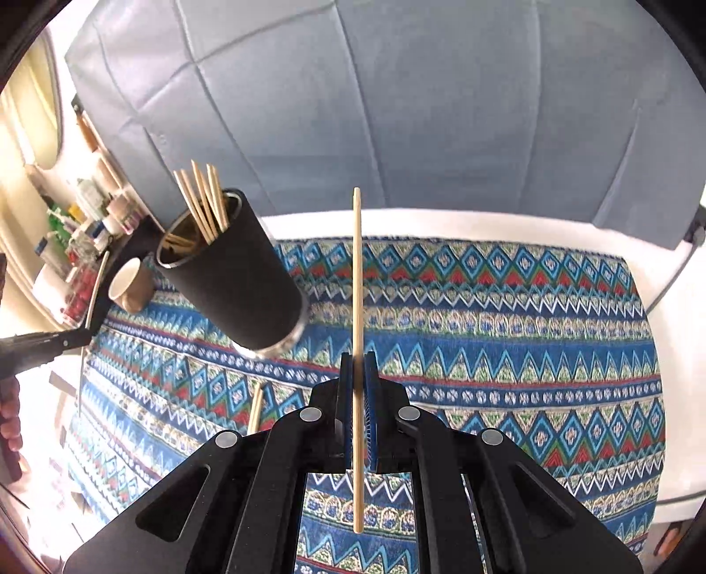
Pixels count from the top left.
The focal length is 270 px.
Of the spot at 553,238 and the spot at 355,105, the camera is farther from the spot at 553,238.
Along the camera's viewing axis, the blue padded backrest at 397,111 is twenty-six centimetres out.
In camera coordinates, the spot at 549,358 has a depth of twenty-two centimetres.
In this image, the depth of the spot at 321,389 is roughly ten centimetres.
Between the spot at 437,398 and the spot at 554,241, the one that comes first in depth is the spot at 437,398.
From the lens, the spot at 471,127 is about twenty-five centimetres away.
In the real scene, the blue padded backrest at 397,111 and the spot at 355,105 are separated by five centimetres, point to point.
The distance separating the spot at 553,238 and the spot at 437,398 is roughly twenty-eight centimetres.
